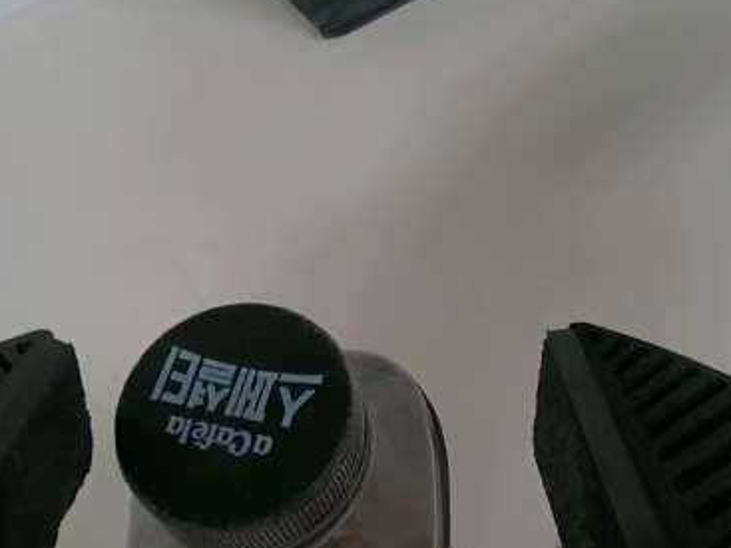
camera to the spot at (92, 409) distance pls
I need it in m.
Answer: about 0.309 meters
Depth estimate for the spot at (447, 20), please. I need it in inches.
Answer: about 16.1 inches
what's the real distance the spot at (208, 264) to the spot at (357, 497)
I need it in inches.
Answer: about 8.7 inches
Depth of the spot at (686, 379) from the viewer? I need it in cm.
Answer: about 10.4 centimeters
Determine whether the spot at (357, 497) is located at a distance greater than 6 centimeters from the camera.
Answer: yep
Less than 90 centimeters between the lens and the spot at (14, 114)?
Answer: yep
